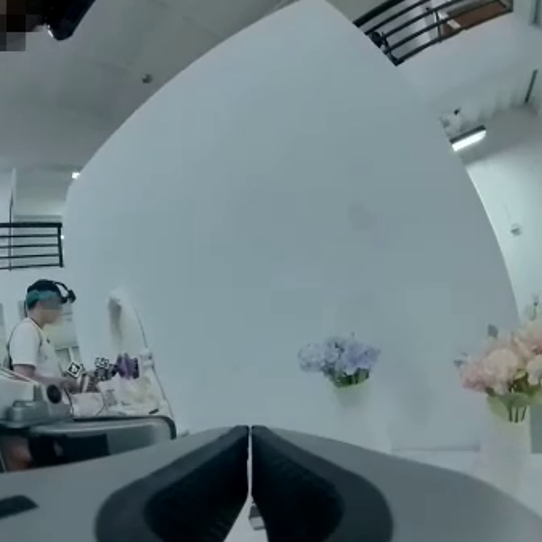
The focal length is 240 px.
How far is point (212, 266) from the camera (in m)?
0.86
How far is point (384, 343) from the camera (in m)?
0.50
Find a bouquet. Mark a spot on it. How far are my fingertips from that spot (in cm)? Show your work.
Where the fingertips would meet: at (233, 419), depth ≈ 10.7 cm
Bouquet: at (347, 361), depth ≈ 38.9 cm
Ahead = object depth - fingertip depth = 38.9 - 10.7 = 28.2 cm
Right of the fingertips ≈ 17.6 cm
Down from the fingertips ≈ 4.2 cm
Total distance = sqrt(ahead^2 + right^2 + down^2) = sqrt(28.2^2 + 17.6^2 + 4.2^2) = 33.5 cm
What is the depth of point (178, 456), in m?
0.07
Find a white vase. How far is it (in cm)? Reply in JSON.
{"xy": [364, 427], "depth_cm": 39.6}
